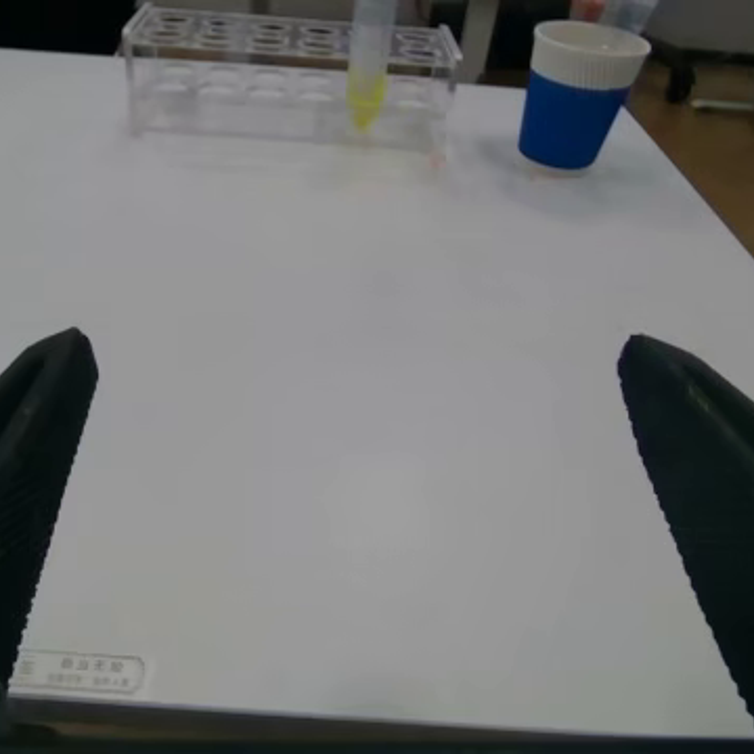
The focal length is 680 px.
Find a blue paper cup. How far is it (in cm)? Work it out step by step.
Pixel: (589, 55)
Edge pixels: (529, 88), (620, 104)
Apparent span = √((620 - 529)² + (104 - 88)²) = 92 px
Real span ≈ 6.2 cm
Distance = focal length · real span / apparent span = 680 · 6.2 / 92 = 45.8 cm
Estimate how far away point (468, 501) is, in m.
0.280
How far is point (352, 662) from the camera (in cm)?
22.8
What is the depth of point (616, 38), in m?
0.471
